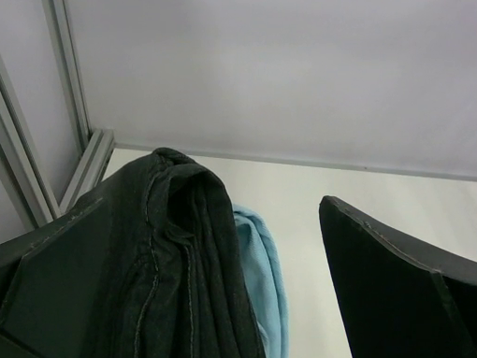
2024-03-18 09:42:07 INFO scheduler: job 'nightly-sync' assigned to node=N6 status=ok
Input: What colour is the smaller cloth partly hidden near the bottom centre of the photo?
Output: It is light blue.
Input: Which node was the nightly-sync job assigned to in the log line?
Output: Node N6
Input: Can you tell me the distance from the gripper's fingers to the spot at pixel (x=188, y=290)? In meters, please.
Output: 0.131
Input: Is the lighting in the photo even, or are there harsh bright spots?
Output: The lighting is fairly even and soft, with no harsh bright spots.
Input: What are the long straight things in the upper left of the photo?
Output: They are grey bars that look like part of a metal frame.
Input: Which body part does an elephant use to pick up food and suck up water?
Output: An elephant uses its trunk.
